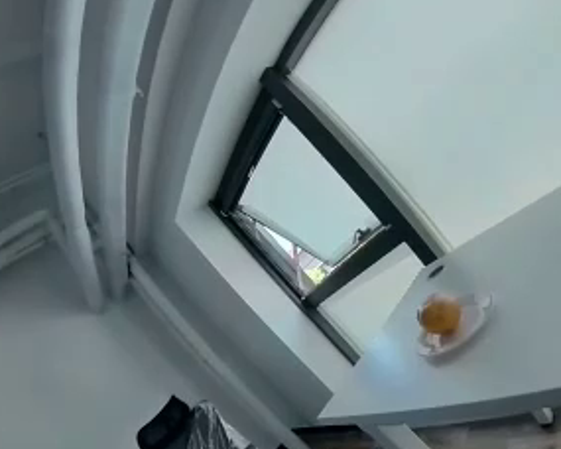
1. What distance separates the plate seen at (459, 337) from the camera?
Maybe 34.5 centimeters.
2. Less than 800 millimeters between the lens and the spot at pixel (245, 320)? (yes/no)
no
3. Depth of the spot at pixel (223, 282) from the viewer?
Somewhere near 175.9 centimeters.
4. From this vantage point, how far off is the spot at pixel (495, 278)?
About 42.0 centimeters.
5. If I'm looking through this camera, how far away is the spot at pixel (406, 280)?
It's roughly 130.8 centimeters from the lens.
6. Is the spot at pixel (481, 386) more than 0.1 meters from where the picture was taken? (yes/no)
yes
